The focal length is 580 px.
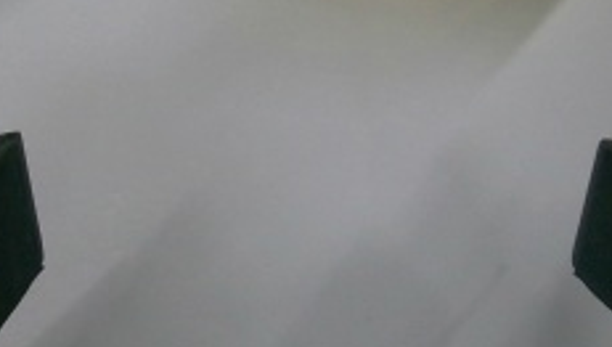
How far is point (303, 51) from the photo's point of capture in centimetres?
14.8

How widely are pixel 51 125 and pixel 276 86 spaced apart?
0.06 m

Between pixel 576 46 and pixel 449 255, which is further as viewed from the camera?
pixel 576 46

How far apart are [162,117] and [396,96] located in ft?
0.19

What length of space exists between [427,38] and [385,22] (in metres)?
0.01

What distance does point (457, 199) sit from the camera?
132 millimetres

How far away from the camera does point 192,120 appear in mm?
136

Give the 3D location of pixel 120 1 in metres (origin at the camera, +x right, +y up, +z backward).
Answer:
(-0.050, 0.046, -0.152)

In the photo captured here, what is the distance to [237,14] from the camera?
0.15 meters

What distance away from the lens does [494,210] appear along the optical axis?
13.1cm

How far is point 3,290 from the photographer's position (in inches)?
3.12

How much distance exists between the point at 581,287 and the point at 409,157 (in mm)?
45

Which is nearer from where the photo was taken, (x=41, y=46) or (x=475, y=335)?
(x=475, y=335)

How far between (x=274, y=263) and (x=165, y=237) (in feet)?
0.08

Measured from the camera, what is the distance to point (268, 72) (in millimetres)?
144

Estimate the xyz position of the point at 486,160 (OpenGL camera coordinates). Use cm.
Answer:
(4.2, 0.3, -13.7)

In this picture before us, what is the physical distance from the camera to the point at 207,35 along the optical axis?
14.8cm

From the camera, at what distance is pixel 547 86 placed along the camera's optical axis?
0.15 metres

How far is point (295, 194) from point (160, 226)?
0.100 feet

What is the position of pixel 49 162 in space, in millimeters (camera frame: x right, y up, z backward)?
(-59, 2, -128)
